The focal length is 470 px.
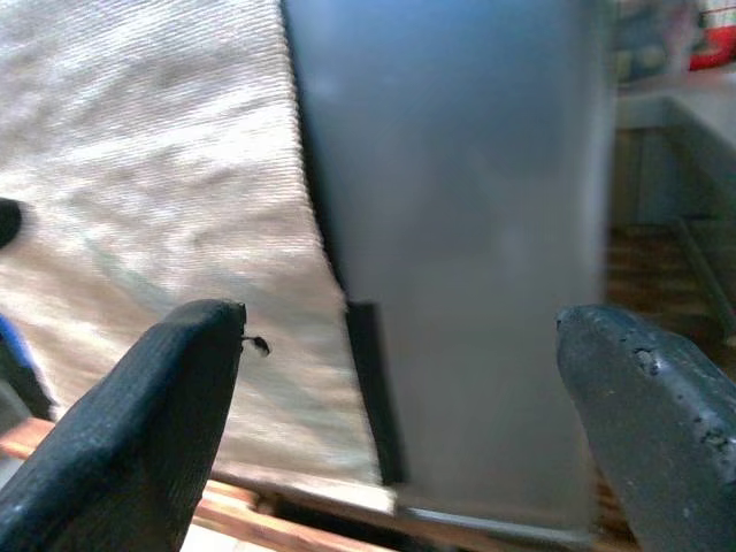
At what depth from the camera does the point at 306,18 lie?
0.583 ft

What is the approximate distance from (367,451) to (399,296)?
121 millimetres

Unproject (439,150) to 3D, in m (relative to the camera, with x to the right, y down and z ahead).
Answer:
(0.028, -0.048, 0.184)

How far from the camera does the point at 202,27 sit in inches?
7.57

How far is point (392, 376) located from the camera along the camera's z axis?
25.0cm

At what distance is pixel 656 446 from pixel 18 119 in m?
0.332

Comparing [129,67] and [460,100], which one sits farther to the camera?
[129,67]

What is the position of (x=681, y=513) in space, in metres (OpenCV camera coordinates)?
(0.043, 0.033, 0.064)

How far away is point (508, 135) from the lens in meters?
0.174

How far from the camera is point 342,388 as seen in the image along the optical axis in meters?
0.270

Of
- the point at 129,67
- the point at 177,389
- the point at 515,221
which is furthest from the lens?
the point at 129,67

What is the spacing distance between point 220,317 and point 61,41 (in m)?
0.221

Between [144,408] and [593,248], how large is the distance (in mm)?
173

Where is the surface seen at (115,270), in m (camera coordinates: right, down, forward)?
(-0.156, 0.000, 0.286)

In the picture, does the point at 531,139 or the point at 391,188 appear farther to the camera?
the point at 391,188

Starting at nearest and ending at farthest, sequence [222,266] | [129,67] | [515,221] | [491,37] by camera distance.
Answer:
[491,37] < [515,221] < [129,67] < [222,266]

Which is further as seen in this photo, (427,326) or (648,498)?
(427,326)

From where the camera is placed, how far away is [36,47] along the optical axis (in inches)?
9.23

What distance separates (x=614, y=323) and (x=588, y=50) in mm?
116

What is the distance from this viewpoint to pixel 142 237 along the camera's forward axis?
0.879ft

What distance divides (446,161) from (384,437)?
170 millimetres

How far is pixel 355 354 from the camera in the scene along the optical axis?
25.1 centimetres

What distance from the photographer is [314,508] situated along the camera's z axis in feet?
1.118
